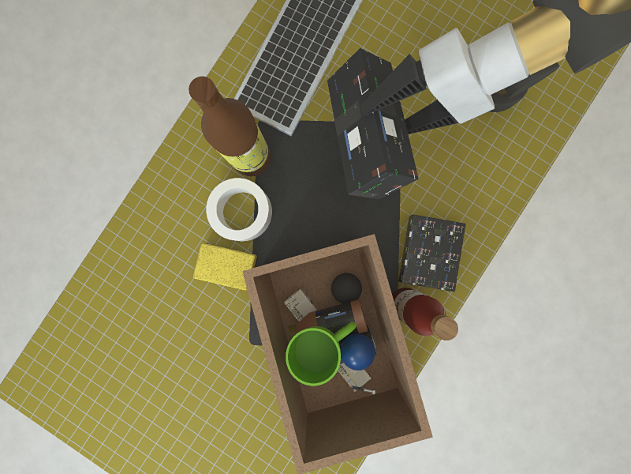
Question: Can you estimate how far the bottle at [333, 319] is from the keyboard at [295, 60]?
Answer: about 48.6 cm

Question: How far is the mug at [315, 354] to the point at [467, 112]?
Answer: about 41.3 cm

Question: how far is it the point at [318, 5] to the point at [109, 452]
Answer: about 93.5 cm

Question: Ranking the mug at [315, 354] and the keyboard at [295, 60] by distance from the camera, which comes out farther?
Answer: the keyboard

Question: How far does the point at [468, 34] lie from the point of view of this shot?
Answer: about 72.6 cm

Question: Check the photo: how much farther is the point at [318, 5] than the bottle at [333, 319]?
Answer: about 10.8 cm

